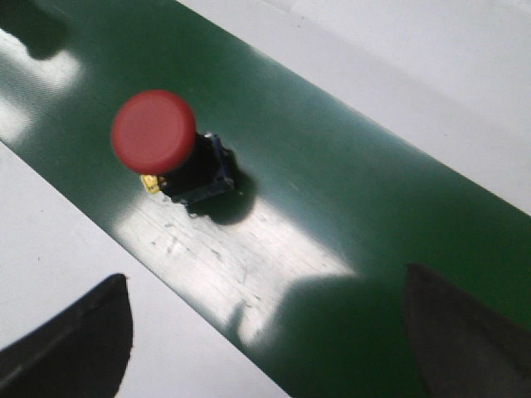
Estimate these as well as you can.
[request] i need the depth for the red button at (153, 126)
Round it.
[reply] Around 17 cm.
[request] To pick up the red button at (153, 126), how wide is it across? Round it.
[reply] Around 3 cm.
